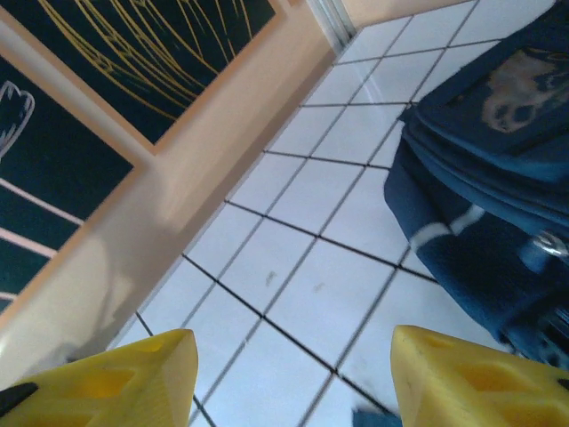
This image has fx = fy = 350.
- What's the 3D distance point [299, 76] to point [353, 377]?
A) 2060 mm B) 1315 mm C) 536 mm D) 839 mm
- C)
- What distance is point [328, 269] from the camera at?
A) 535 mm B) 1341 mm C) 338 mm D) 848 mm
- C)
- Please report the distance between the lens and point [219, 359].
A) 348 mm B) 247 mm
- A)
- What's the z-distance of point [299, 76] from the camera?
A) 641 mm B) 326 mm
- A)
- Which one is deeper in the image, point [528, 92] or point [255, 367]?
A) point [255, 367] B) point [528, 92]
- A)
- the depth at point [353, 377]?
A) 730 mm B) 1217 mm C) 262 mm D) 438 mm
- C)
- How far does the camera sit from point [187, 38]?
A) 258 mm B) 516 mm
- B)
